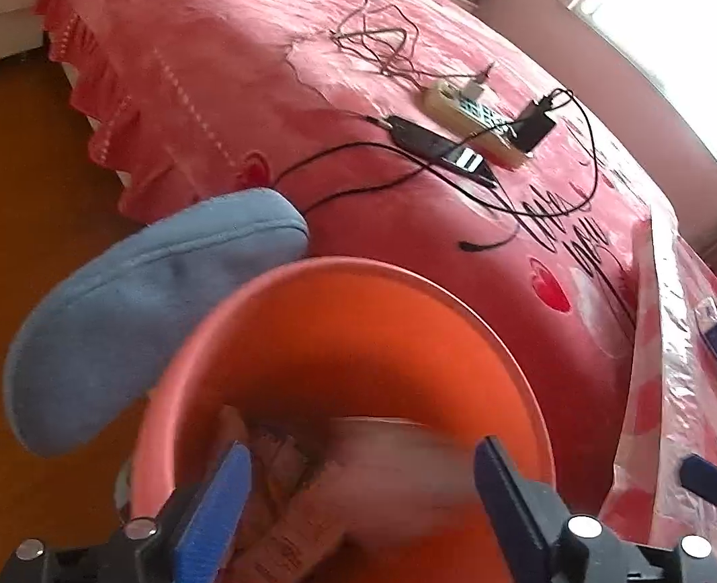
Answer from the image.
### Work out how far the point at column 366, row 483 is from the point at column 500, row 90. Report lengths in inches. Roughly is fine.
33 in

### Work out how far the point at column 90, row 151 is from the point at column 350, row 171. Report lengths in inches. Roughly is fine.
20 in

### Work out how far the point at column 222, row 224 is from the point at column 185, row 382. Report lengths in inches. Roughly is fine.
5 in

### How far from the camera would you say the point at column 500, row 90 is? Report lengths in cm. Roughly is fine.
79 cm

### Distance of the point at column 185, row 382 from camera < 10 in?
Yes

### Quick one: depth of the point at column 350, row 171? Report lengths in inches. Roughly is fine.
14 in

